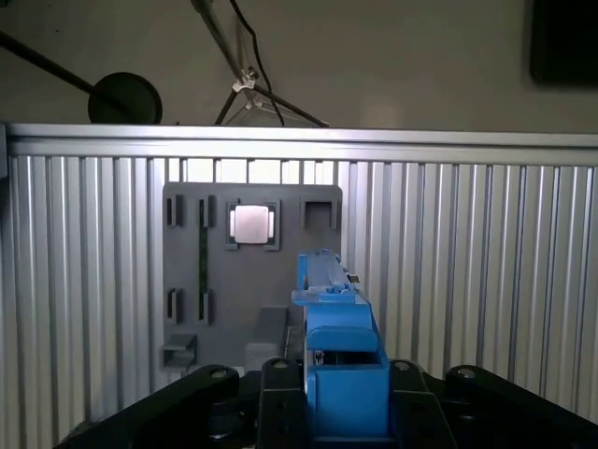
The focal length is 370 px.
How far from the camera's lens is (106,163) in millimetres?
427

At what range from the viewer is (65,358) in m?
0.442

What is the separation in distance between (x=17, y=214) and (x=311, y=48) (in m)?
1.046

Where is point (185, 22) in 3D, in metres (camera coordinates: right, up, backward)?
(-0.390, 0.687, -1.225)

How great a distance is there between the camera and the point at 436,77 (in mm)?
1229

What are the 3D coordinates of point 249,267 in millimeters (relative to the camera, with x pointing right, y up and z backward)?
(-59, -47, -427)

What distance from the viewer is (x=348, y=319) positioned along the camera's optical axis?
10.6 centimetres

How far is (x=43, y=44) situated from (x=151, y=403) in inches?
62.19

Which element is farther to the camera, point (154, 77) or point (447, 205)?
point (154, 77)

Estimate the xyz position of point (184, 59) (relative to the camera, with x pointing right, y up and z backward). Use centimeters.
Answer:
(-39.5, 56.7, -123.3)

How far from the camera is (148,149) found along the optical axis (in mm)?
426

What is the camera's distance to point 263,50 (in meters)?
1.218

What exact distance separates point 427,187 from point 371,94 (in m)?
0.900

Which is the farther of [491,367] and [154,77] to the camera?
[154,77]

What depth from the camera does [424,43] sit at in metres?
1.222

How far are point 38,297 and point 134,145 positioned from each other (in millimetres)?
218

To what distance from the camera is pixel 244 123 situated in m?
1.163

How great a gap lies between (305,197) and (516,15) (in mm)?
1286

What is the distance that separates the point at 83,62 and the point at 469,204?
1.357 meters

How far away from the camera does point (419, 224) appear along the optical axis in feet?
1.417

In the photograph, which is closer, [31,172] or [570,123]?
[31,172]
